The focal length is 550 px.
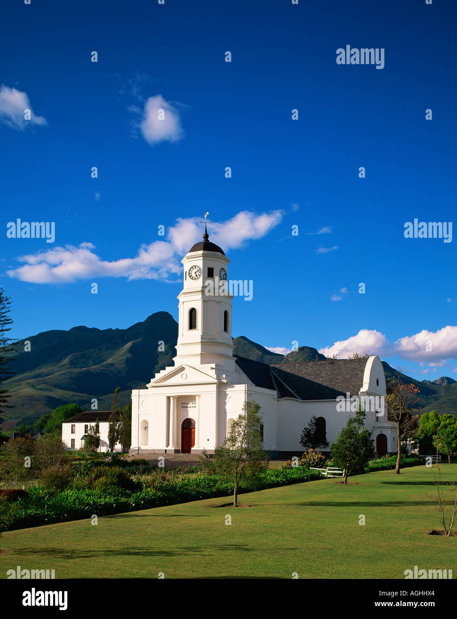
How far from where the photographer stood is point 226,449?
20.9 meters

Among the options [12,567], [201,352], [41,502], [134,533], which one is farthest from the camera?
[201,352]

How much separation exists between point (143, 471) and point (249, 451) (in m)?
11.9

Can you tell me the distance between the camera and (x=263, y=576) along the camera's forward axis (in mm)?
8977

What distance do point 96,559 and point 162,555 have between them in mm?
1261

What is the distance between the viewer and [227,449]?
20.9 metres

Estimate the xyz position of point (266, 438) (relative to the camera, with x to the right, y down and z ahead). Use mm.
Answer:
(3407, 11469, 49219)

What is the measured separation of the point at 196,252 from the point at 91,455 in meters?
23.5

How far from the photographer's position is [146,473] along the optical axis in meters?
27.5

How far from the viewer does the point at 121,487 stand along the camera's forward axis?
20.0m

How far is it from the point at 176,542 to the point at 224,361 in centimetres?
3808

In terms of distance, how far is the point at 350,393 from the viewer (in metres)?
52.5

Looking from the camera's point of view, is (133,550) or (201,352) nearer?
(133,550)

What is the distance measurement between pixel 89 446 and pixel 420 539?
6581 cm

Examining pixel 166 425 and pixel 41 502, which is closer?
pixel 41 502

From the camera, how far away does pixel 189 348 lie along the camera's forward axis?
50.2 metres

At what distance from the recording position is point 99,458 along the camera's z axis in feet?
157

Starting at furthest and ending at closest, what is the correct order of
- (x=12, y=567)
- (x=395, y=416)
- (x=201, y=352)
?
(x=201, y=352) > (x=395, y=416) > (x=12, y=567)

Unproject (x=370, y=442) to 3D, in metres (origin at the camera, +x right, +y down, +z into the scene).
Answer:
(7.48, 7.02, 29.23)

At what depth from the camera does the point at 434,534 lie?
13.1 metres

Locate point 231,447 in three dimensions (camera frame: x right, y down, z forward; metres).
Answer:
(0.10, 5.23, 20.98)

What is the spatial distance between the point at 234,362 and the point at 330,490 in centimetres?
2765
